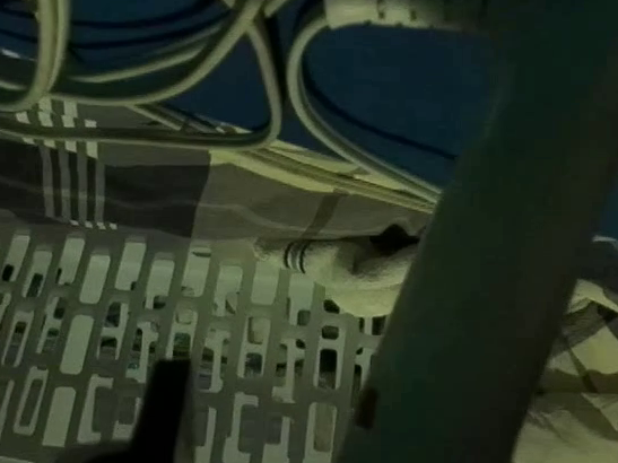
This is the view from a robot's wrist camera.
Prompt: Is the iron at [467, 302] at a shallower depth than the point at [252, 427]? (yes/no)
Response: Yes

Prompt: distance from camera to the point at [225, 37]? Reply in plain English.
Response: Looks like 0.199 m.

Prompt: Measure how far the iron at [467, 302] and the point at [203, 401] are from each other. Reply in plain English.
Response: The distance is about 0.558 m.

